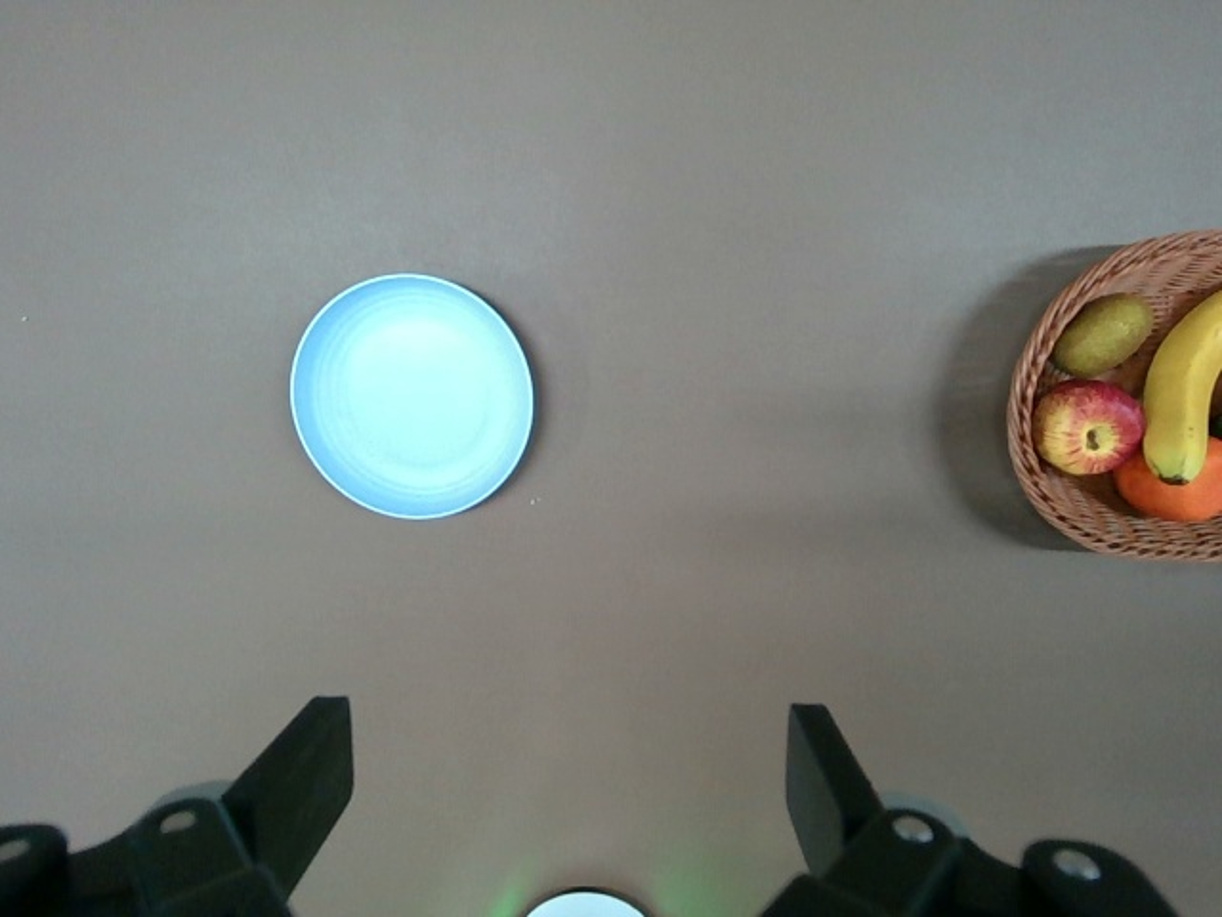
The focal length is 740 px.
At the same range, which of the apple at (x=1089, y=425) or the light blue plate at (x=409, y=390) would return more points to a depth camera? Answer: the light blue plate
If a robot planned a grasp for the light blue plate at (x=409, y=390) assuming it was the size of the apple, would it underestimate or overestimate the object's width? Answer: underestimate
